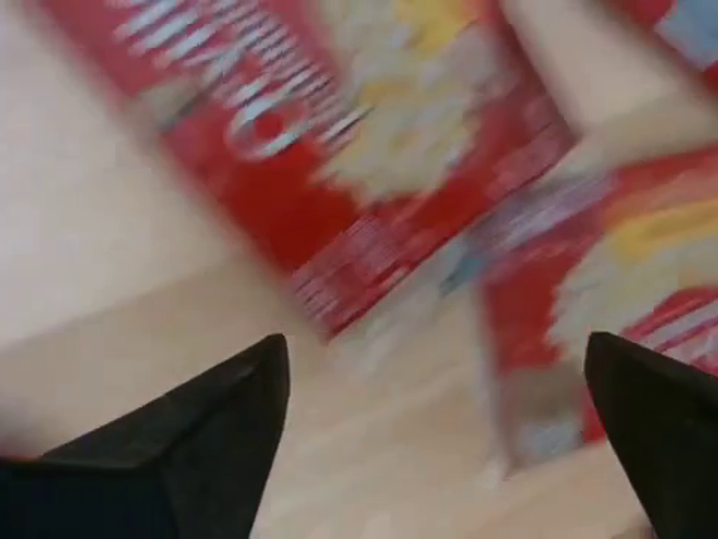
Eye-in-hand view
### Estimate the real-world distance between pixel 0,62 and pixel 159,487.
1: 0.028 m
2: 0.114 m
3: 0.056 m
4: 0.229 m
2

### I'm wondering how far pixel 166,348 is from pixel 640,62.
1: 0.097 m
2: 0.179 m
2

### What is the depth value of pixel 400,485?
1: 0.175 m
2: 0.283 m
1

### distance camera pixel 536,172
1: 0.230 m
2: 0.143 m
2

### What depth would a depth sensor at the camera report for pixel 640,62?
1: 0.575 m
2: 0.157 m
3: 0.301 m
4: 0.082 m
2

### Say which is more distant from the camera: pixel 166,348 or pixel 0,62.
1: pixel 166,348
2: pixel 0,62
1

